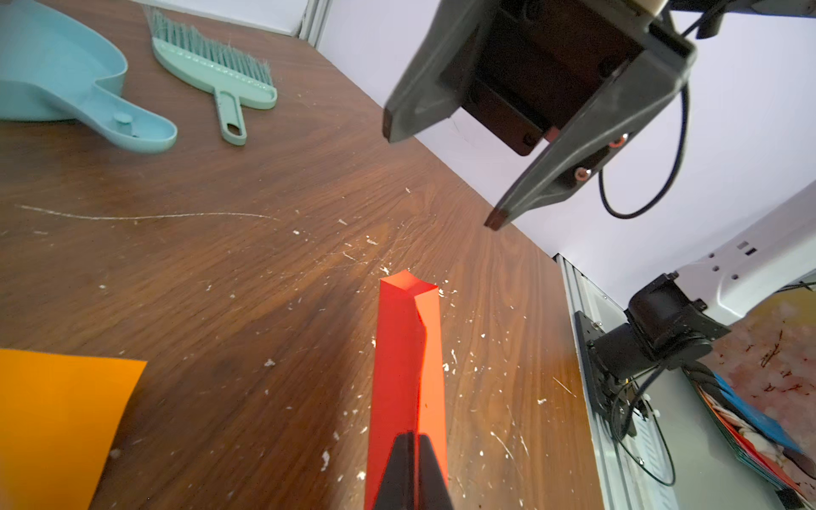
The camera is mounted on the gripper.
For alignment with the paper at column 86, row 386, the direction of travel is left.
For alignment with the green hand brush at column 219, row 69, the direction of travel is left.
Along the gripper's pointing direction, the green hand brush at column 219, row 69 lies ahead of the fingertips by 33 centimetres.
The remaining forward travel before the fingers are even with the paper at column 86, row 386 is 3 centimetres.
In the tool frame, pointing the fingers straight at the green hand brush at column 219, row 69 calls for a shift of 21 centimetres left and 14 centimetres up.
